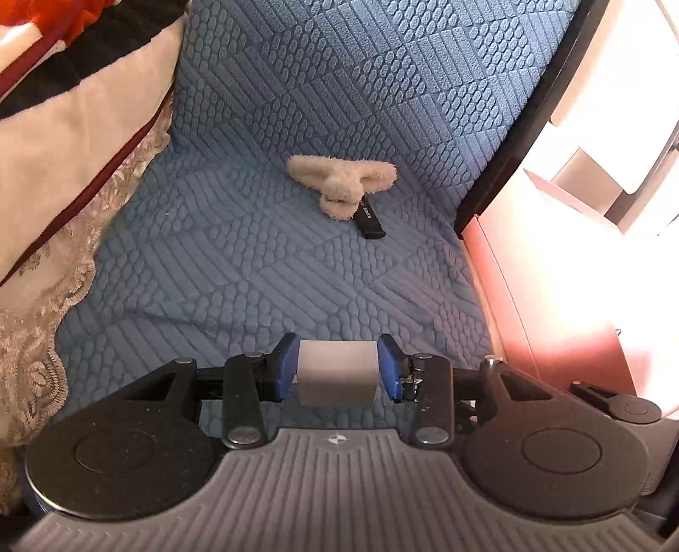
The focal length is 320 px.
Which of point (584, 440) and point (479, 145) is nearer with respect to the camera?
point (584, 440)

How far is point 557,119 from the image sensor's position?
0.866 feet

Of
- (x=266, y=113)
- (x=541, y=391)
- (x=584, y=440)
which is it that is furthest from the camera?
(x=266, y=113)

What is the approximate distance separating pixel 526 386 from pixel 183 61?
34.0 cm

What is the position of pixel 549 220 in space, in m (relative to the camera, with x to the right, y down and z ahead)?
(0.199, -0.045, 0.250)

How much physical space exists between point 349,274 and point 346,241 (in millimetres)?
38

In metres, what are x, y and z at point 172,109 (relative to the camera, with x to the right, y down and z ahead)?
(-0.166, -0.160, 0.264)

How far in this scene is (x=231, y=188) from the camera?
0.281 metres

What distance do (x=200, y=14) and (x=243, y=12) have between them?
0.039 m

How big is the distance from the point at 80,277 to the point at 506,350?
36.9 cm

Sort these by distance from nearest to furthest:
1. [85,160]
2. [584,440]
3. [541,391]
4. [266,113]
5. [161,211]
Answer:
[584,440] → [541,391] → [85,160] → [161,211] → [266,113]

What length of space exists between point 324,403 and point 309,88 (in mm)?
273

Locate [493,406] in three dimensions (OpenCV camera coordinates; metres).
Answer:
(0.040, 0.035, 0.070)

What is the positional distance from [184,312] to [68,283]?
0.089 m

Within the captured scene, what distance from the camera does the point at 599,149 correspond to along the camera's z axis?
0.289 meters

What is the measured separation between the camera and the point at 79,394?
0.131m

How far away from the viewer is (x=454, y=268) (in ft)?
1.032

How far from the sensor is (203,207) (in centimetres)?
25.4

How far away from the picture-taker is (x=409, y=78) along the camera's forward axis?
26.5cm

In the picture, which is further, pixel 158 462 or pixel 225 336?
pixel 225 336

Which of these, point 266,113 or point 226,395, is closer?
point 226,395

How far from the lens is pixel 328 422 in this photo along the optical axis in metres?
0.182

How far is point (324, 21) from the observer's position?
222 mm
